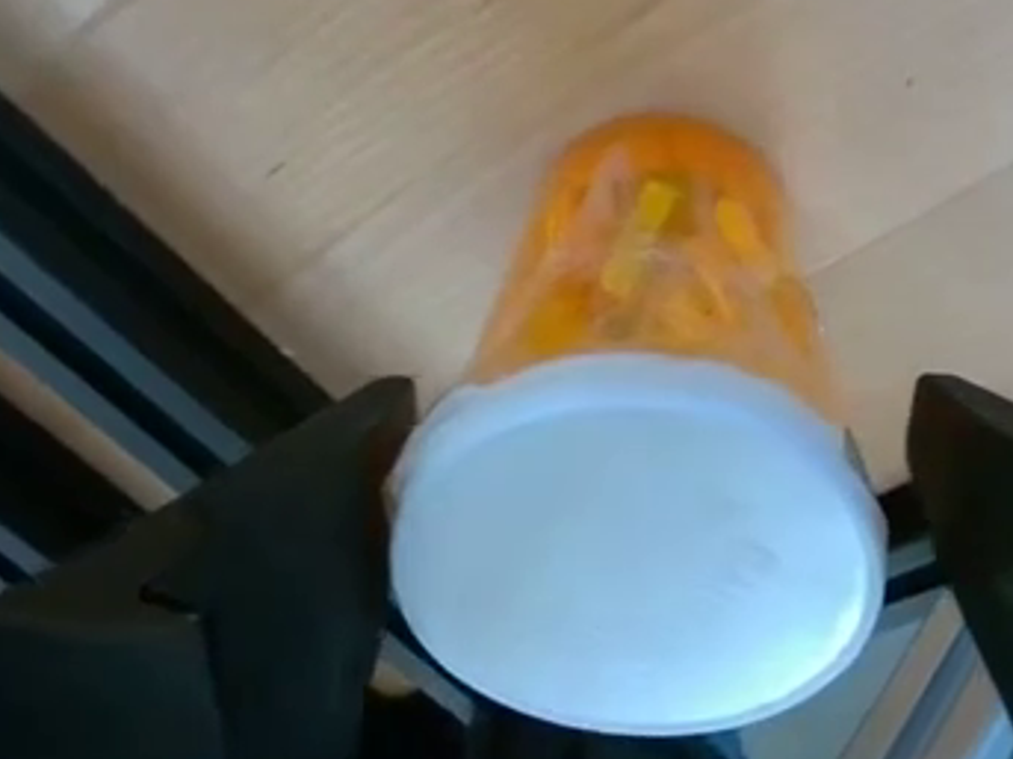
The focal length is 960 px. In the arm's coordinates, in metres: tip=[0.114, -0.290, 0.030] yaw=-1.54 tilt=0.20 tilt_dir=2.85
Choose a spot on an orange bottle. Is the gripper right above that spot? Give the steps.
Orange bottle: pixel (642, 293)
Going straight down, the gripper lands at: (648, 424)
Offset right in the image ≈ -0.002 m
Offset up in the image ≈ 0.023 m
Image right, in the arm's axes = (cos(yaw), sin(yaw)) = (cos(-1.54), sin(-1.54)) = (0.031, -1.000)
Image up, in the arm's axes = (-sin(yaw), cos(yaw)) = (1.000, 0.031)
Move = offset right × image right + offset up × image up = -0.002 × (0.031, -1.000) + 0.023 × (1.000, 0.031) = (0.023, 0.003) m
New position = tip + move = (0.114, -0.290) + (0.023, 0.003) = (0.137, -0.287) m
Distance to move = √(0.023² + 0.003²) = 0.023 m
Lined up (within 0.02 m)? 0.023 ≥ 0.02, so no
